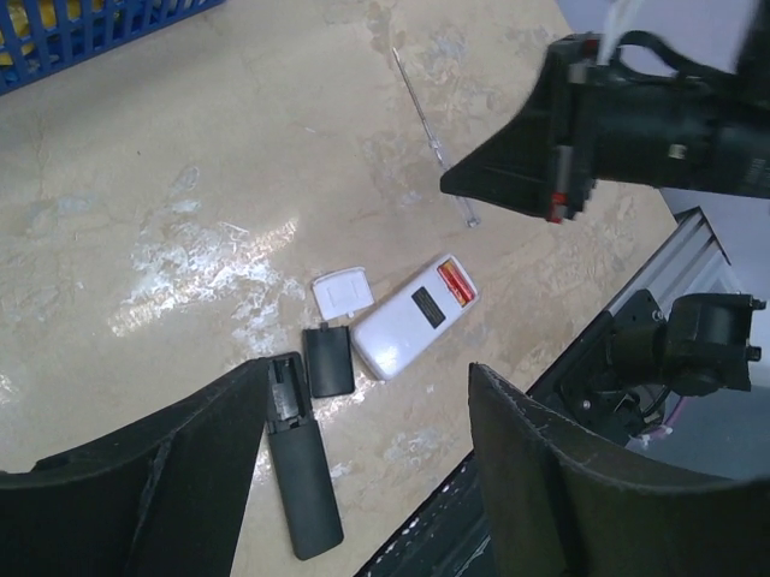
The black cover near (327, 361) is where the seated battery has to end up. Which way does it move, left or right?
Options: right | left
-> left
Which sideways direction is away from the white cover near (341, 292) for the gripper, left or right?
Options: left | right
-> right
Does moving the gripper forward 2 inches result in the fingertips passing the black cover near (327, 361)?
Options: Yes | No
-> No
